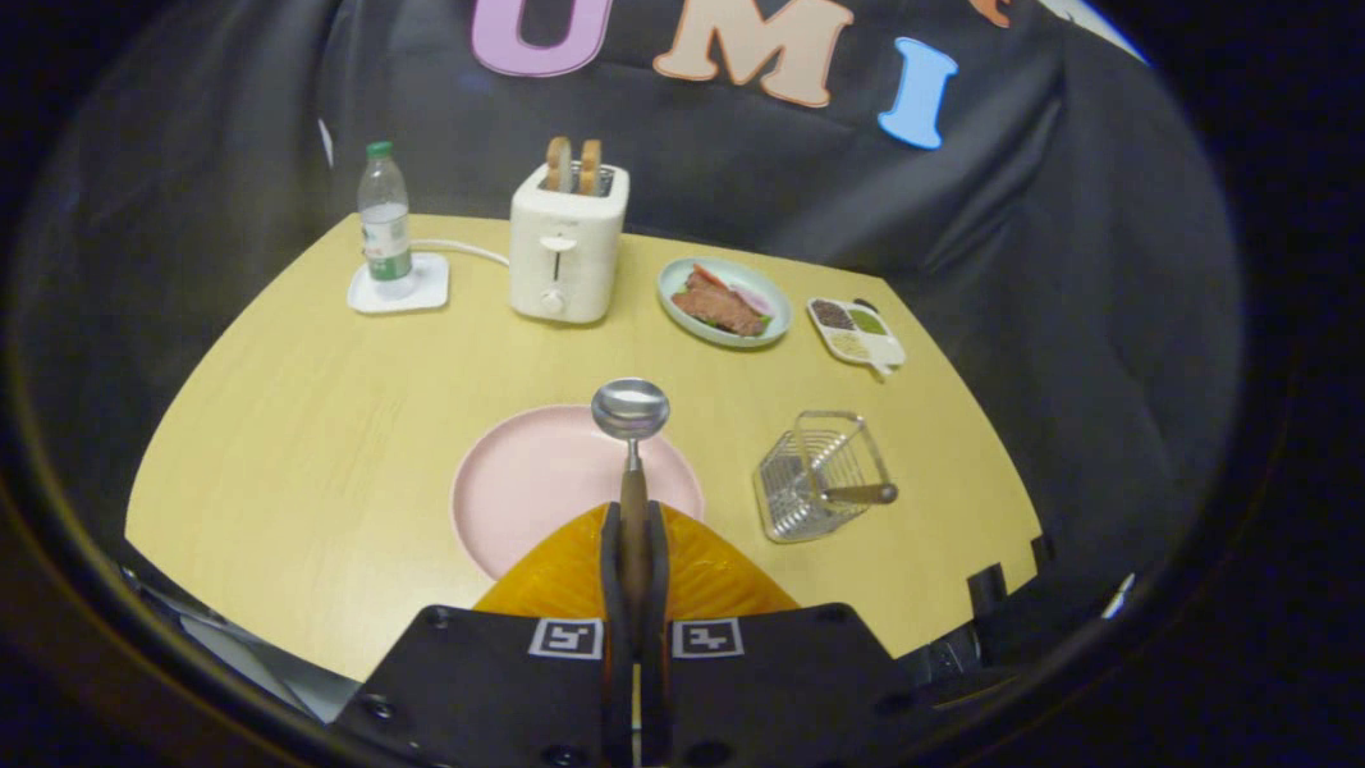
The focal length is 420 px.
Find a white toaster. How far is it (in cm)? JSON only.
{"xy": [568, 242], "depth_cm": 41.3}
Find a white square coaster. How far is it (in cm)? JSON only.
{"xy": [399, 286], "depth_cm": 46.2}
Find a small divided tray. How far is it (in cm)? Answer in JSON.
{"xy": [857, 330], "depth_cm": 61.9}
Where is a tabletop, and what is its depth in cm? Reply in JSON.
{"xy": [325, 439], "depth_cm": 30.3}
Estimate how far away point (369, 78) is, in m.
0.54
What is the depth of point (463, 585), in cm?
24.1
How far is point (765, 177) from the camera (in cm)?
76.1
